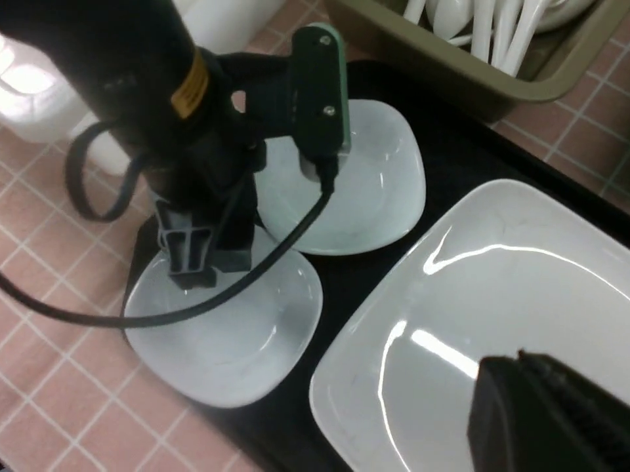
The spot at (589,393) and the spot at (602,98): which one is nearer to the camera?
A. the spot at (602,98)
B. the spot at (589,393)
B
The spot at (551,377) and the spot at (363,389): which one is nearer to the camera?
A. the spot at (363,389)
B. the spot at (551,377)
B
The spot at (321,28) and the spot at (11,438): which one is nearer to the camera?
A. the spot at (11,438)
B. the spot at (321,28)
B
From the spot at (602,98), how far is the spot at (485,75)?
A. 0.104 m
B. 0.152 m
B
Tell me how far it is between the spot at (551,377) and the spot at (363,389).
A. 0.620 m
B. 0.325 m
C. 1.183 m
B
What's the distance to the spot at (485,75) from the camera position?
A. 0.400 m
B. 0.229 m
A
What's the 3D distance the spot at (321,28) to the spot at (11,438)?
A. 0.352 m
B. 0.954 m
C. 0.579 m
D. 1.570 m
A
